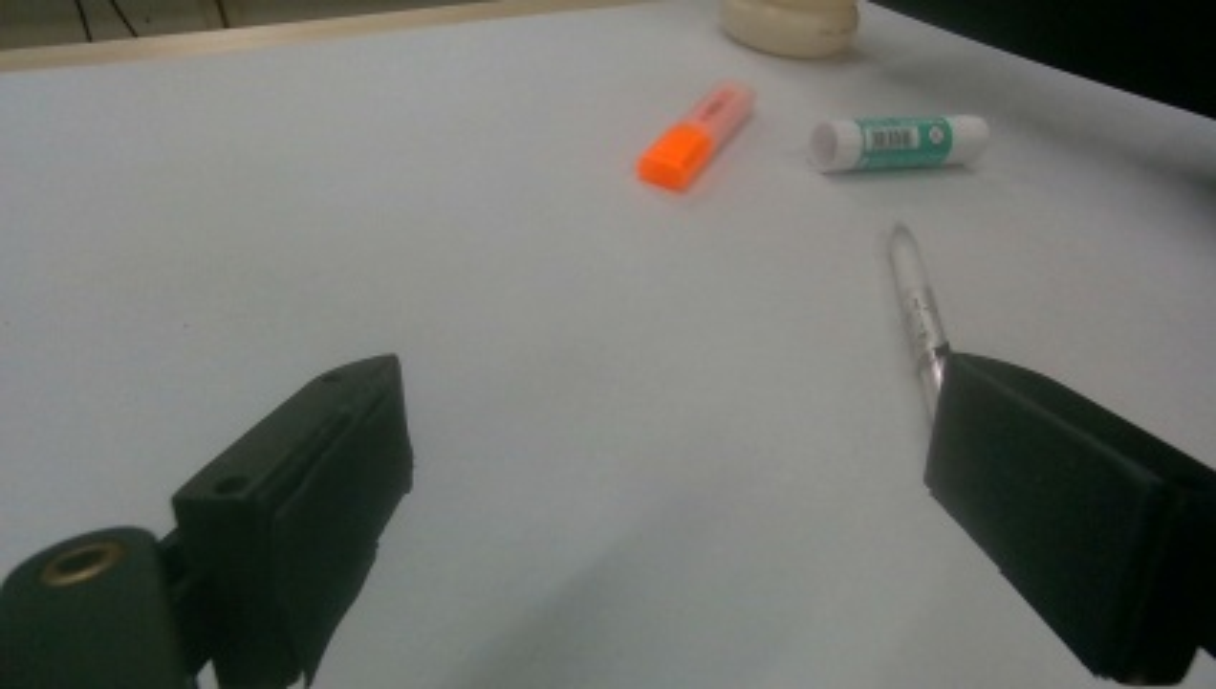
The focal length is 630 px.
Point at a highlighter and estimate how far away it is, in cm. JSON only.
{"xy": [672, 162], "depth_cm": 28.5}
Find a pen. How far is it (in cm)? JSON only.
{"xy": [919, 305], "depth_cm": 23.6}
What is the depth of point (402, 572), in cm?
14.7
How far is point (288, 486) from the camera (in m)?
0.06
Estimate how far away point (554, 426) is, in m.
0.18
